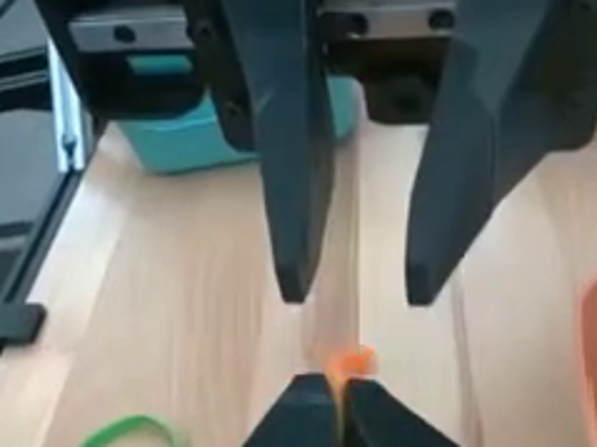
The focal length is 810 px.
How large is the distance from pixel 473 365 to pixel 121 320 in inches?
6.88

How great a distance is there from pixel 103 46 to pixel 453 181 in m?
0.11

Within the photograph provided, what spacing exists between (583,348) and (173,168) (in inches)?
11.84

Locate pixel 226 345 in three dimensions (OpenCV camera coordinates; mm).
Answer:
(-34, 57, 371)

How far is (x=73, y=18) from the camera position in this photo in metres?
0.20

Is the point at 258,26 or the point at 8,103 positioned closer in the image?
the point at 258,26

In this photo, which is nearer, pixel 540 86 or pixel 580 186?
pixel 540 86

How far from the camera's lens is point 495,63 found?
15.6 centimetres

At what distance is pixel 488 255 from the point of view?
1.252 ft

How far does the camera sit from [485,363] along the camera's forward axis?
32.9 centimetres

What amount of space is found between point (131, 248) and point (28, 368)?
92 millimetres

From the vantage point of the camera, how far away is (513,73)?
0.15 metres

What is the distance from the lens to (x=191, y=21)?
0.19 m

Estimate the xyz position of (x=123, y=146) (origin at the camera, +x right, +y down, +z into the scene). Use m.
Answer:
(-0.119, -0.052, 0.547)

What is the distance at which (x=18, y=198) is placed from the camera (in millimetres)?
2124

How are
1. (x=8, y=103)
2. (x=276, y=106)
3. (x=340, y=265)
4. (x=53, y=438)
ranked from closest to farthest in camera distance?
1. (x=276, y=106)
2. (x=53, y=438)
3. (x=340, y=265)
4. (x=8, y=103)

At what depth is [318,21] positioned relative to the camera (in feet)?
0.63

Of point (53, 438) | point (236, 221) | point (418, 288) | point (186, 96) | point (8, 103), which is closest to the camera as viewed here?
point (418, 288)

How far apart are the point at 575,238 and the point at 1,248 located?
1.78 metres

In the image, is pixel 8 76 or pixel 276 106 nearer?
pixel 276 106

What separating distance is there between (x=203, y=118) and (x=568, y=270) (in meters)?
0.22

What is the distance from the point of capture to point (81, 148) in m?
0.54

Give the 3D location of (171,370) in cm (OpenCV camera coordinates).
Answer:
(-5.9, 6.7, 36.5)
